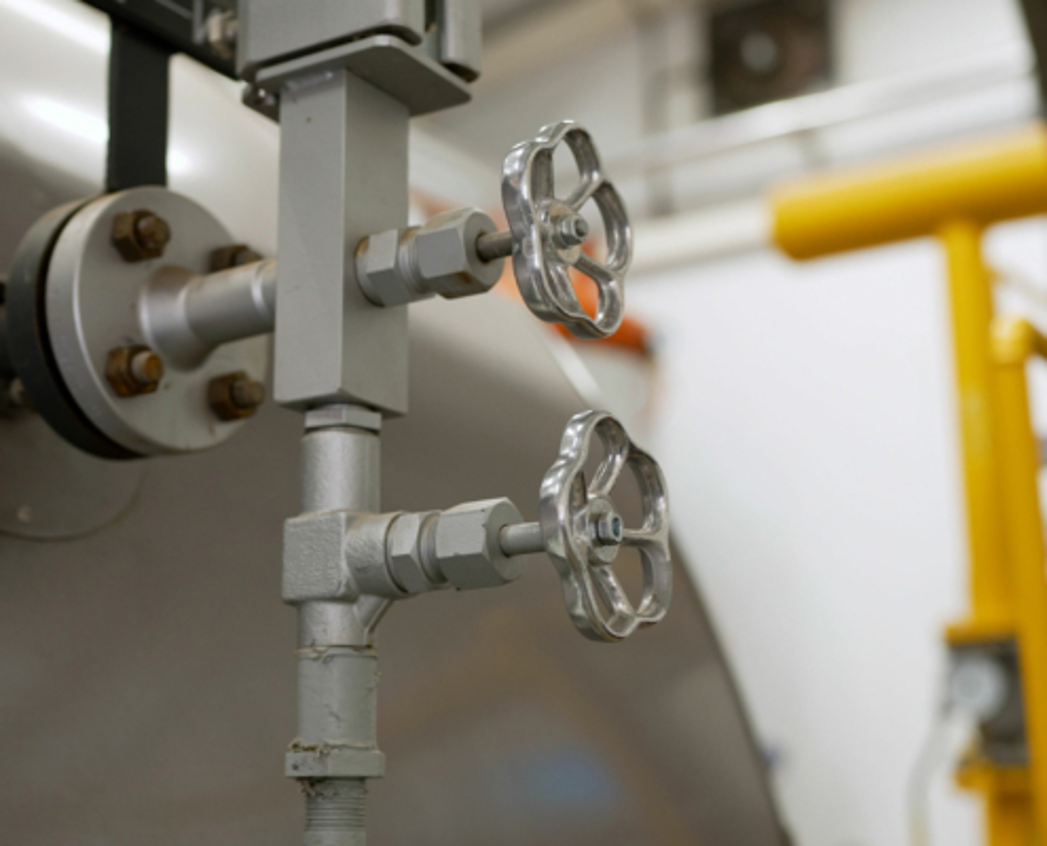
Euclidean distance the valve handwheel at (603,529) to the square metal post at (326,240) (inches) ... 6.5
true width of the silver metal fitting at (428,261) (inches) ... 1.1
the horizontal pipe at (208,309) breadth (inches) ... 1.3
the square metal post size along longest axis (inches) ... 5.3
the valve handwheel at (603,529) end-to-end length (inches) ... 3.5
